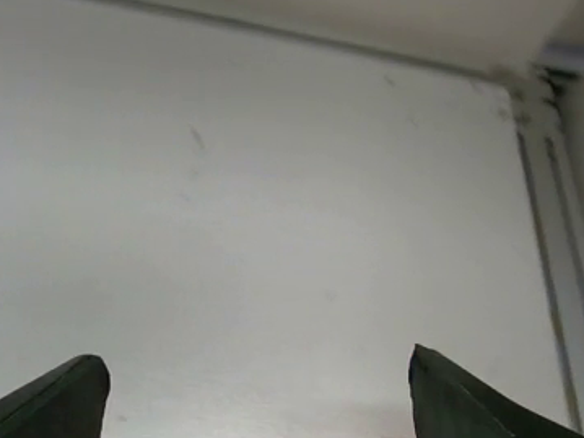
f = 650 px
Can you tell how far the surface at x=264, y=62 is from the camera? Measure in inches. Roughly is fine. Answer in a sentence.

Seen from the camera, the surface at x=264, y=62 lies at a depth of 20 inches.

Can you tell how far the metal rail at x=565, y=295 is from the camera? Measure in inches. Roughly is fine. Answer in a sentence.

Seen from the camera, the metal rail at x=565, y=295 lies at a depth of 19 inches.

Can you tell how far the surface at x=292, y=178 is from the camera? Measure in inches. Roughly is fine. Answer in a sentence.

Seen from the camera, the surface at x=292, y=178 lies at a depth of 18 inches.

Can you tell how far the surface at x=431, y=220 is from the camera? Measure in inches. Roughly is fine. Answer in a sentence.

Seen from the camera, the surface at x=431, y=220 lies at a depth of 19 inches.

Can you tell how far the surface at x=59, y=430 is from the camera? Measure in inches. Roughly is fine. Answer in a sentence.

Seen from the camera, the surface at x=59, y=430 lies at a depth of 4 inches.

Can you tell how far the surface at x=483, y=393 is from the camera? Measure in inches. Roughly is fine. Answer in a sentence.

Seen from the camera, the surface at x=483, y=393 lies at a depth of 4 inches.

